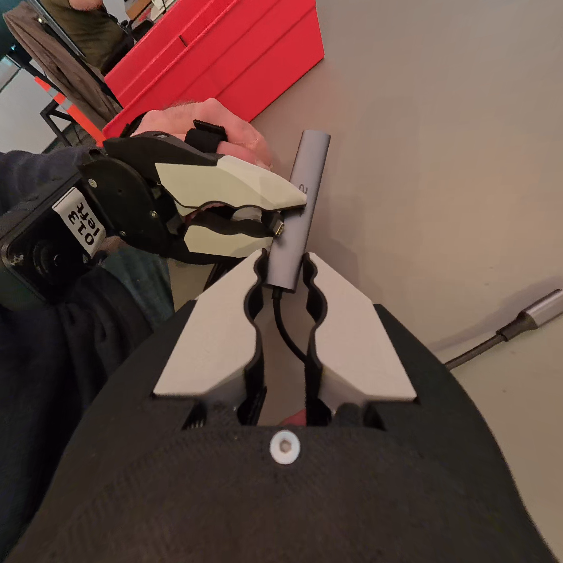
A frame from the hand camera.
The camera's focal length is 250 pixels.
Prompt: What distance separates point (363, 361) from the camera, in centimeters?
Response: ~7.2 centimeters

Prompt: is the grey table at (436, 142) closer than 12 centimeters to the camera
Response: no

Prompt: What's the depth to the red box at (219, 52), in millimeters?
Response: ~263 millimeters

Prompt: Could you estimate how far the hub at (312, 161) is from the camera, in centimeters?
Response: ~15.7 centimeters

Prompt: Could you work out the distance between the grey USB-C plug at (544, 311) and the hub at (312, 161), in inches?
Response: ~5.9 inches

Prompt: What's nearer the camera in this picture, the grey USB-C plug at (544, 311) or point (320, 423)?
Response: the grey USB-C plug at (544, 311)

